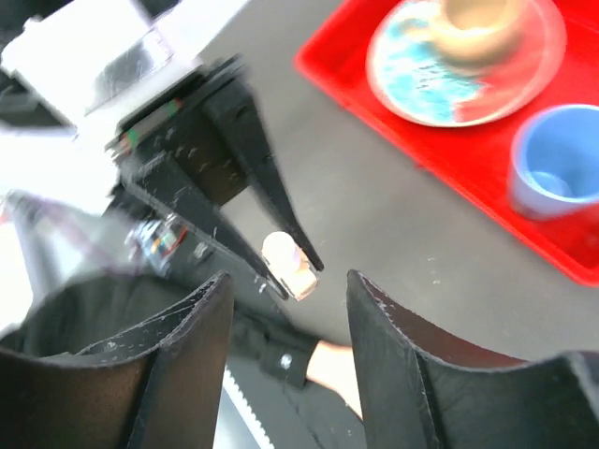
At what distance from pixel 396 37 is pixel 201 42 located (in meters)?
0.37

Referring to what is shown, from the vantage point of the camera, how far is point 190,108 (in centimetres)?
16.7

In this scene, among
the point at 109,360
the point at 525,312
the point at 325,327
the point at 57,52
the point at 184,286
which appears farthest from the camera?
the point at 184,286

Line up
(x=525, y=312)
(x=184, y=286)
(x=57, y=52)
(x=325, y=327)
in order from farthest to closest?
(x=184, y=286) > (x=325, y=327) > (x=525, y=312) > (x=57, y=52)

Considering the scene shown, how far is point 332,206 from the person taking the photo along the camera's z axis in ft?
1.69

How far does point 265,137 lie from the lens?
0.617ft

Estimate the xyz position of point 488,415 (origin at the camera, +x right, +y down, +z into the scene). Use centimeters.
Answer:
(2.5, 2.5, 4.9)

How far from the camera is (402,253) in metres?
0.47

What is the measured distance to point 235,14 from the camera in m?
0.66

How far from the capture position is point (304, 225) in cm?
52.3

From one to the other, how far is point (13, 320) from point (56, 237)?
16.2cm

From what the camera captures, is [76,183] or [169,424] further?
[76,183]

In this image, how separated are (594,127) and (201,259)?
495mm

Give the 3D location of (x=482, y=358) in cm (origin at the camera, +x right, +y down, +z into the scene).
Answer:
(3.3, 2.4, 6.6)

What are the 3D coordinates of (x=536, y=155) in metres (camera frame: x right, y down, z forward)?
(0.252, -0.076, 0.385)

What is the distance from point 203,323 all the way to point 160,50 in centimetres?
9.0

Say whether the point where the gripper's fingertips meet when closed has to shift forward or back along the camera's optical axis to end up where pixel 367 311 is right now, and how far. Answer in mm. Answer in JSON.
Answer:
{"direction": "back", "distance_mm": 40}

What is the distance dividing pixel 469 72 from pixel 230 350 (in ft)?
1.52

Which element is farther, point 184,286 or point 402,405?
point 184,286

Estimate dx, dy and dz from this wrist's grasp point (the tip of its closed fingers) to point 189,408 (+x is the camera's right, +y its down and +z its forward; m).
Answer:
(-0.023, 0.023, -0.061)

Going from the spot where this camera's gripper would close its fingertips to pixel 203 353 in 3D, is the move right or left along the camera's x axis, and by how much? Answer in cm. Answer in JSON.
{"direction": "left", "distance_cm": 2.3}

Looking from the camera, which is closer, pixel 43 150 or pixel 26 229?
pixel 43 150

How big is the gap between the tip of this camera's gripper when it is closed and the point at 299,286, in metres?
0.06

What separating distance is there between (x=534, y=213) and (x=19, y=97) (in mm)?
458

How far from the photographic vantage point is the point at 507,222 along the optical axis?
0.36 meters

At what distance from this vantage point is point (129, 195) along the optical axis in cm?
46.4

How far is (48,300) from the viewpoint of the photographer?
0.58 m
